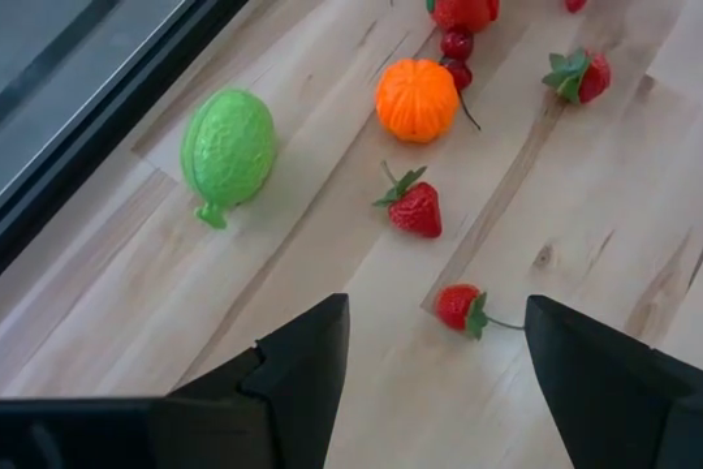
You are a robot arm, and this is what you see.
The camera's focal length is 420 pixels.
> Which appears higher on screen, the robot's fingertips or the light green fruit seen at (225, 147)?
the light green fruit seen at (225, 147)
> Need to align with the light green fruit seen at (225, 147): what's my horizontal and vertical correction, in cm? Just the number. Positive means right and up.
[-10.9, 2.3]
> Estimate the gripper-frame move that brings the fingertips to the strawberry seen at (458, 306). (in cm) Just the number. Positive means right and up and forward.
[2.2, -6.2, 11.4]
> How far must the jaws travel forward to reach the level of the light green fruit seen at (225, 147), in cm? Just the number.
14.2
